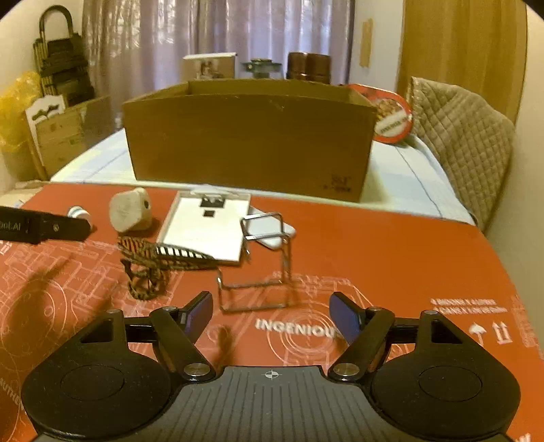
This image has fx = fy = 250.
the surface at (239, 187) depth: 13.3in
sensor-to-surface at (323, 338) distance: 6.8in
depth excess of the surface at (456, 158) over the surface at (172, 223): 12.7in
